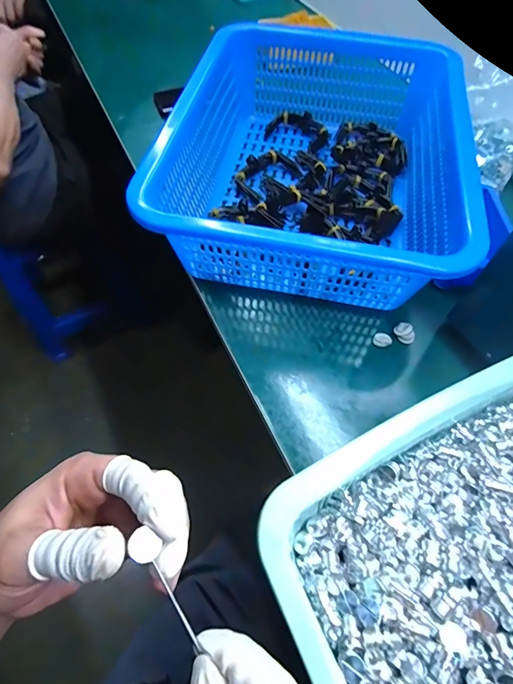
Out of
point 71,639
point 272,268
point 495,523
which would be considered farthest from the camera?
point 71,639

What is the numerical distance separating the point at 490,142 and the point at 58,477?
2.314 feet

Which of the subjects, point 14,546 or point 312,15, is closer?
point 14,546

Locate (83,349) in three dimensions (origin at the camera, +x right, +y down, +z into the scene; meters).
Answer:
(-0.569, 0.023, 1.249)

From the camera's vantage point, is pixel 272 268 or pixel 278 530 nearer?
pixel 278 530

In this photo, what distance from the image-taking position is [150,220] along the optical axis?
36.9 cm

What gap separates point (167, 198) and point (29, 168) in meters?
0.560

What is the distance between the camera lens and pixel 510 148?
1.910ft

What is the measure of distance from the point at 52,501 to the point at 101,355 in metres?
1.066

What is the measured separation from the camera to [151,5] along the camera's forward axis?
3.282 ft

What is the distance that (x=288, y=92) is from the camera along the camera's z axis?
2.118 ft

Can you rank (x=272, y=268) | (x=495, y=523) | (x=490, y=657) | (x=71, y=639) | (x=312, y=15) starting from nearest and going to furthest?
(x=490, y=657)
(x=495, y=523)
(x=272, y=268)
(x=312, y=15)
(x=71, y=639)

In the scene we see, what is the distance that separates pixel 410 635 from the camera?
0.753ft

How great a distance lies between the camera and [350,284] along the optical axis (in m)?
0.428

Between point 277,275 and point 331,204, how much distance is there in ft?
0.594

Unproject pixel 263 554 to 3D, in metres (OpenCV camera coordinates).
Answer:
(0.004, 0.135, 0.241)

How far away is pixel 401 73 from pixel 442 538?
0.658 metres

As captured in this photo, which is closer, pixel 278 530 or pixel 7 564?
pixel 7 564

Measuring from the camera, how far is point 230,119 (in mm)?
621

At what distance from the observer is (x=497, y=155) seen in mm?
578

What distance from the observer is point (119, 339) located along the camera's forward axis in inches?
47.61

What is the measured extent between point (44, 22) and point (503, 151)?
1227 millimetres

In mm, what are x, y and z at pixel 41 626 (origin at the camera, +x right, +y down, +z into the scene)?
(-486, 643, 859)
